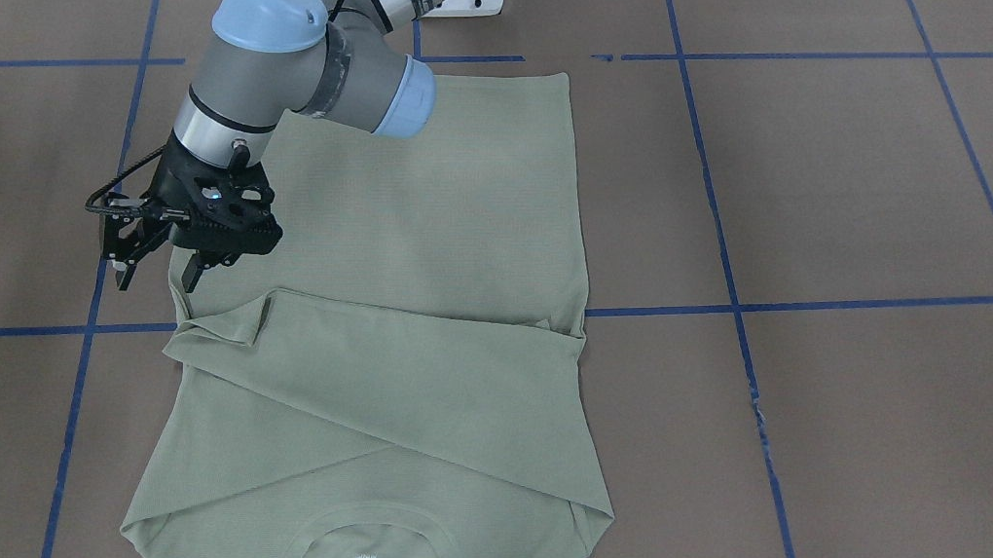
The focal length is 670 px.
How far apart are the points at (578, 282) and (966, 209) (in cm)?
56.2
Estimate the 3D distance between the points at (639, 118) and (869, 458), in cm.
51.7
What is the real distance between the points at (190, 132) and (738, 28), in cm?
86.3
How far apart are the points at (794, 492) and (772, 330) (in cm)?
19.0
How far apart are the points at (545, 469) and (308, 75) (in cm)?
50.1
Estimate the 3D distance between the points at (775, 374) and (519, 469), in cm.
33.8
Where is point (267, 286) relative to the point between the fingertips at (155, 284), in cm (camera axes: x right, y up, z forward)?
6.1, -1.6, 16.9
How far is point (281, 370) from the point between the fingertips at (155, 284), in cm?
18.9
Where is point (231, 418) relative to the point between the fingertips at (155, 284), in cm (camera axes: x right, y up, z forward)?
4.0, -16.1, 10.2
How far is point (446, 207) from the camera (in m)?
0.89
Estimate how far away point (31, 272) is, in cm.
83.7
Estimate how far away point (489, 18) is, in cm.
102.7
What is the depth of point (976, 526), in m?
0.76
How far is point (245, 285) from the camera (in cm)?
84.0
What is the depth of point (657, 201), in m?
0.92
